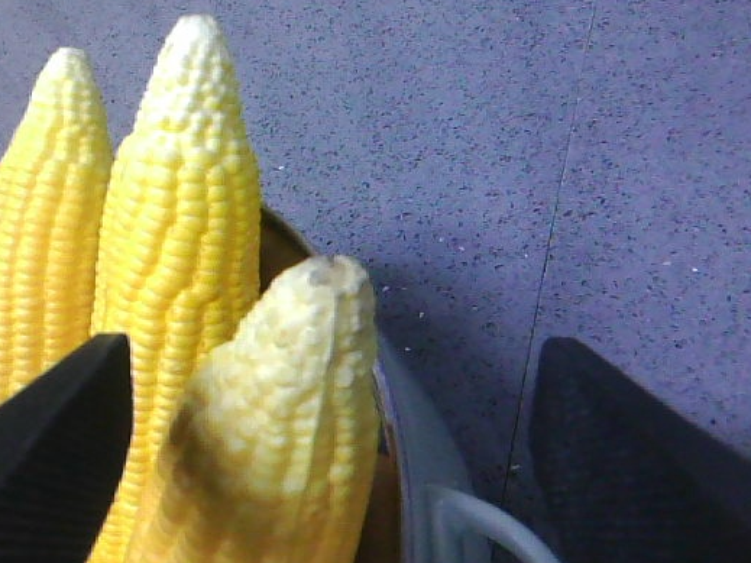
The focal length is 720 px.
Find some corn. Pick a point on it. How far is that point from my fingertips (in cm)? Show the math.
Where the fingertips would meet: pixel (339, 388), depth ≈ 12.0 cm
Corn: pixel (256, 495), depth ≈ 12.9 cm
Ahead = object depth − fingertip depth = 12.9 − 12.0 = 0.9 cm
Right of the fingertips ≈ -1.5 cm
Down from the fingertips ≈ 2.1 cm
Total distance = √(ahead² + right² + down²) = √(0.9² + (-1.5)² + 2.1²) = 2.7 cm
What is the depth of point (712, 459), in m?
0.082
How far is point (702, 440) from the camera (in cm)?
8.6
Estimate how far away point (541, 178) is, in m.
0.369
